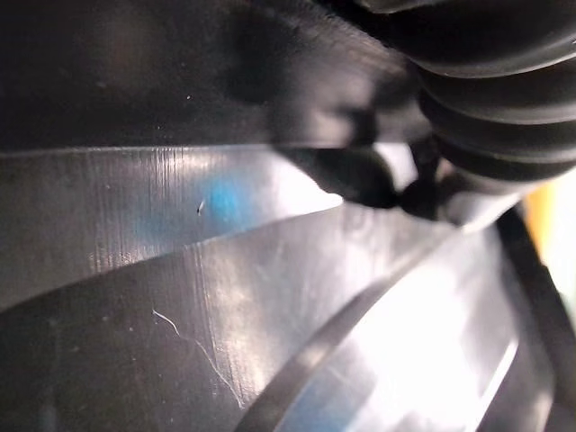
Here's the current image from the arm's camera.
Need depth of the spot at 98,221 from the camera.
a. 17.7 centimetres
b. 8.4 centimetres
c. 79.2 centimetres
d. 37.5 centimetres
b
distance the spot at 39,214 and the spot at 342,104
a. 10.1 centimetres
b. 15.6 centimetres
a
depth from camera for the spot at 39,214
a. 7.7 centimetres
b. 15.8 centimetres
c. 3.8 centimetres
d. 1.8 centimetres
a
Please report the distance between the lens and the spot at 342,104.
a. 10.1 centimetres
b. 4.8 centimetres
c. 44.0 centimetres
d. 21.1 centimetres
a
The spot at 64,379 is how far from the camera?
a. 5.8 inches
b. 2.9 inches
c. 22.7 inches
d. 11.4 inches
b
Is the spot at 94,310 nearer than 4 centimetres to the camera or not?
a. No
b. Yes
a
